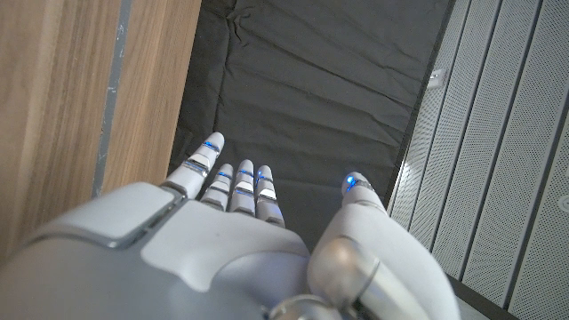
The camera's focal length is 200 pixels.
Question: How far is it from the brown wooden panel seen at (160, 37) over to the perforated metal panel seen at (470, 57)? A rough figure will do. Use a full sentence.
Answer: Taking depth into account, the brown wooden panel seen at (160, 37) and the perforated metal panel seen at (470, 57) are 1877 millimeters apart.

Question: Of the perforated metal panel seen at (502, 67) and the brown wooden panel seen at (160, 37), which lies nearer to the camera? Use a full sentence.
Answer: The perforated metal panel seen at (502, 67) and the brown wooden panel seen at (160, 37) differ in depth, and the closer of them is the brown wooden panel.

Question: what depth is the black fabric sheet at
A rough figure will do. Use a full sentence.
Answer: The camera sees the black fabric sheet at a depth of 680 millimeters.

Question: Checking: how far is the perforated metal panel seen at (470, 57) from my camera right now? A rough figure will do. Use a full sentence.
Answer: The distance between the lens and the perforated metal panel seen at (470, 57) is 1344 millimeters.

